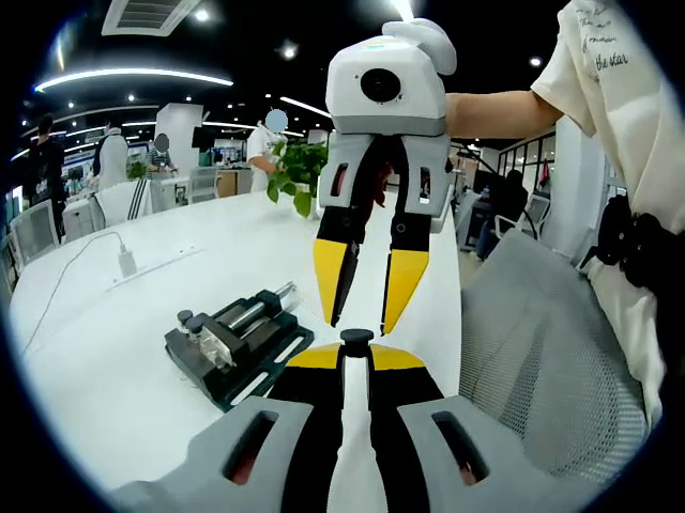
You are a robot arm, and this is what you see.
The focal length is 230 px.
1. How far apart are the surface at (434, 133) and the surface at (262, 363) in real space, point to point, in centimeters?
about 26.3cm
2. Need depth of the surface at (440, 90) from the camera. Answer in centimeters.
about 10.0cm
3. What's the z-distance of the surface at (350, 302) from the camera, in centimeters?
about 35.1cm
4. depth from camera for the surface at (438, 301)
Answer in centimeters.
about 37.1cm
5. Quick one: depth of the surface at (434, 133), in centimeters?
about 12.9cm
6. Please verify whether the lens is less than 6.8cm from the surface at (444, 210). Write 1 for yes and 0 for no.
0
